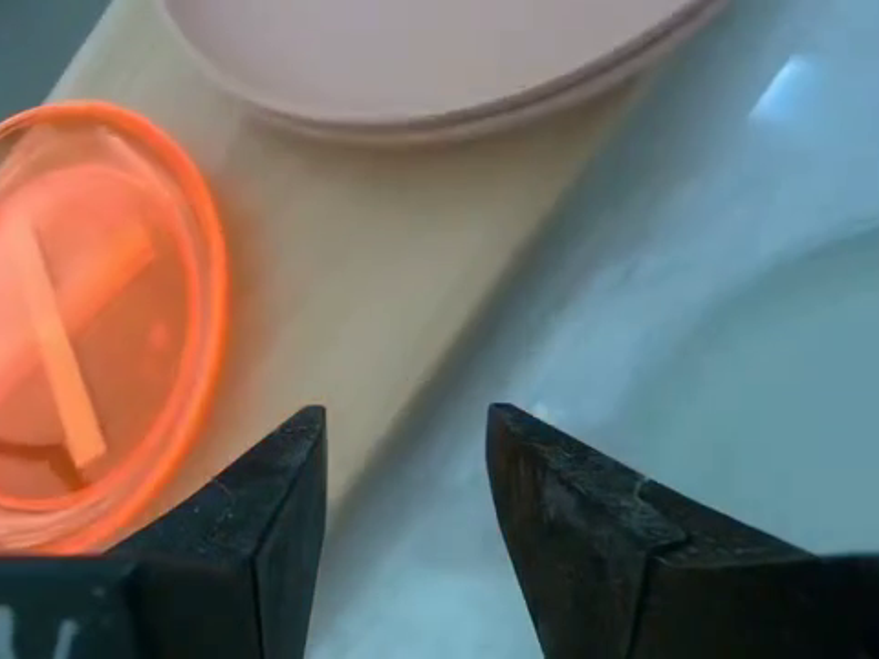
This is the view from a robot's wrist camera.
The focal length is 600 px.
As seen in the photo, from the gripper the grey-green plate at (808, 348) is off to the right.
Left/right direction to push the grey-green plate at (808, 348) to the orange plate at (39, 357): left.
